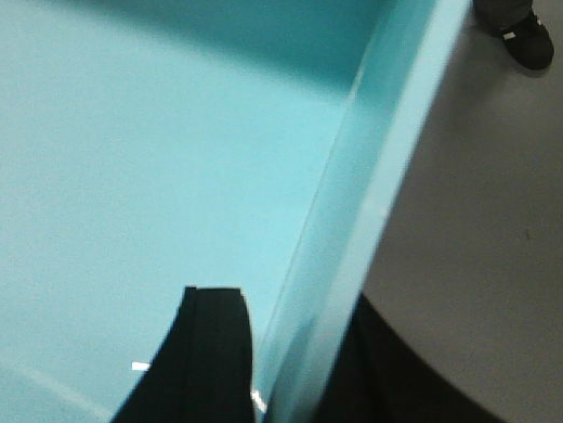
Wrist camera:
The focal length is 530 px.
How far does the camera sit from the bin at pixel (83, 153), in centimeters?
18.8 cm
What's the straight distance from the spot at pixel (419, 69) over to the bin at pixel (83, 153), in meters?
0.128 m
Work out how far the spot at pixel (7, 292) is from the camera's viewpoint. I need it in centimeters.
19.7 cm
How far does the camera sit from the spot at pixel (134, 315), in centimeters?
19.9 cm
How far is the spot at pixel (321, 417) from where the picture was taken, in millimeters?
79 mm
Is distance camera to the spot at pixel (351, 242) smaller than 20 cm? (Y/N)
Y
